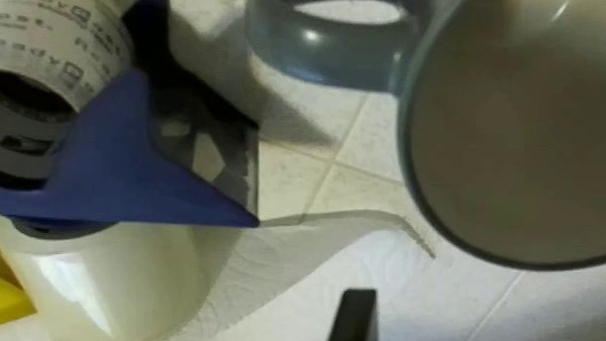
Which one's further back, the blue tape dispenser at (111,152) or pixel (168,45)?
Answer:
pixel (168,45)
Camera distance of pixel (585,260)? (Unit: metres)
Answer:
0.188 metres
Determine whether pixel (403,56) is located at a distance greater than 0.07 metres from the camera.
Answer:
yes
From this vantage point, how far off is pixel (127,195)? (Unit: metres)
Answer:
0.218 metres
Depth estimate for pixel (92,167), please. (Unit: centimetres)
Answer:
21.3 centimetres
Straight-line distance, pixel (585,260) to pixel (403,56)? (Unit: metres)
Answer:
0.080 metres
